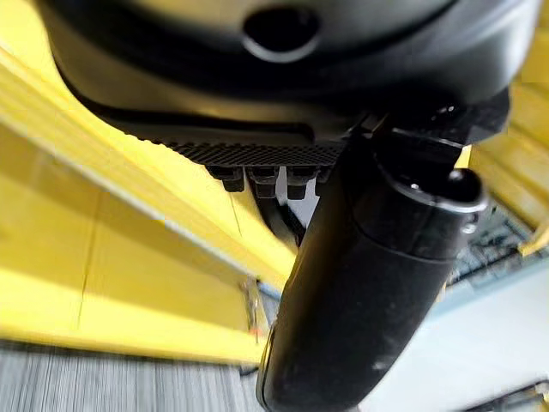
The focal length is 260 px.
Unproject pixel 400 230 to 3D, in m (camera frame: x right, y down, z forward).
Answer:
(0.028, 0.004, 0.065)

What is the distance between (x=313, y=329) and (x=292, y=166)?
54 mm

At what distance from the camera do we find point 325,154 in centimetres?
7.5

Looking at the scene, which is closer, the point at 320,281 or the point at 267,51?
the point at 267,51

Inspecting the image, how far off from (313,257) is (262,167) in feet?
0.133

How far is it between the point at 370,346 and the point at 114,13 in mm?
102

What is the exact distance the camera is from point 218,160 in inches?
3.35

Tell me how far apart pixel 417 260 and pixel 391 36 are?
0.051 meters

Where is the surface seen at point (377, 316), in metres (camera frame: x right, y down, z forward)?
(0.027, 0.030, 0.079)

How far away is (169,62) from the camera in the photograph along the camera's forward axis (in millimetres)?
52

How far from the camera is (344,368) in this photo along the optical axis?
0.089 metres

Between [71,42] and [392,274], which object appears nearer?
[71,42]

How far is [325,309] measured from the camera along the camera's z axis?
3.25 inches

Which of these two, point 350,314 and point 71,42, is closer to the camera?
point 71,42

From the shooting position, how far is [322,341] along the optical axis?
0.086 meters

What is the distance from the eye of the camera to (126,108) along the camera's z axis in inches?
2.44

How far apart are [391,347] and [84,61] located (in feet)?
0.358

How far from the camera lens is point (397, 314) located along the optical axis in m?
0.078

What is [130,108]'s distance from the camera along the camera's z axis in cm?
6.2

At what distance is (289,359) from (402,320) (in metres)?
0.042

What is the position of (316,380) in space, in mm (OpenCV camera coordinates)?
(10, 60, 94)
